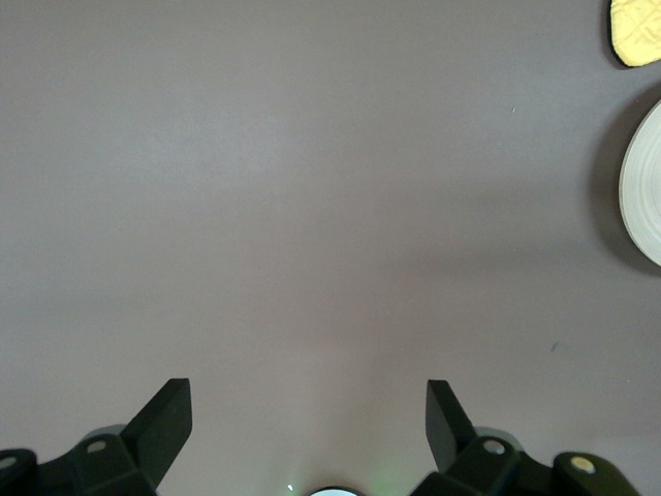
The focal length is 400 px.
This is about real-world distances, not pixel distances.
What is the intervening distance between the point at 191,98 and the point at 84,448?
575 millimetres

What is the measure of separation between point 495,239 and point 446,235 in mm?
75

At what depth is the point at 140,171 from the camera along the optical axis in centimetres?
61.1

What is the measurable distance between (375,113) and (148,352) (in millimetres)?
537

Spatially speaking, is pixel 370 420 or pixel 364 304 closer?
pixel 364 304

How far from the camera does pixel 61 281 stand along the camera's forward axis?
65.4cm

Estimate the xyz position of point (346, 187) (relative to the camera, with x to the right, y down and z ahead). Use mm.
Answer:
(19, -98, 603)

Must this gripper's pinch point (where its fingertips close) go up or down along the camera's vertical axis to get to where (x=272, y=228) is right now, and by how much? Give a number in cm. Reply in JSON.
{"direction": "up", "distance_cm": 9.9}

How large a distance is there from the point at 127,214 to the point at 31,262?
0.618 ft

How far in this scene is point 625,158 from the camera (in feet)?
1.772

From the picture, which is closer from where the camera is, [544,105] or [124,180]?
[544,105]

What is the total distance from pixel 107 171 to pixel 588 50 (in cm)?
72.2

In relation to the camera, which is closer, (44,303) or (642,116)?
(642,116)

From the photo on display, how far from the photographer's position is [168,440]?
0.132 m

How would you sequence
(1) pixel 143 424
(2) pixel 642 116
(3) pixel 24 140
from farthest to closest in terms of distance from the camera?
(3) pixel 24 140 > (2) pixel 642 116 > (1) pixel 143 424

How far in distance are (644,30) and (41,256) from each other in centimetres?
94.5

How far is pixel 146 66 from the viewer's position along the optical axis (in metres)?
0.578

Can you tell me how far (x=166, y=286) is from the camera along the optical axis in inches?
25.55

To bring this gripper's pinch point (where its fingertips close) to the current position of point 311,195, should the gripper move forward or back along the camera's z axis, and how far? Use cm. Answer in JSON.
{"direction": "forward", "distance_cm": 44.3}

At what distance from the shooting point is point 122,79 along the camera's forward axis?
584 millimetres

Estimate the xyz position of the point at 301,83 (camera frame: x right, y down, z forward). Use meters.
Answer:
(-0.047, -0.243, 0.573)

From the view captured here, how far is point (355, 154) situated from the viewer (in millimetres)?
591

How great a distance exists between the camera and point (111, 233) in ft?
2.078

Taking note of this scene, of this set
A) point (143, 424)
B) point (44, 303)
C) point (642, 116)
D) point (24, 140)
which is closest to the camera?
point (143, 424)

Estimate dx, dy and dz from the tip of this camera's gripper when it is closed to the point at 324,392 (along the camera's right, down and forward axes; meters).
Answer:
(-0.005, 0.174, 0.514)

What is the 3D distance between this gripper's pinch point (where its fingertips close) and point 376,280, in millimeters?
475

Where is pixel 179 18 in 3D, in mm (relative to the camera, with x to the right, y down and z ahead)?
(-219, -332, 563)
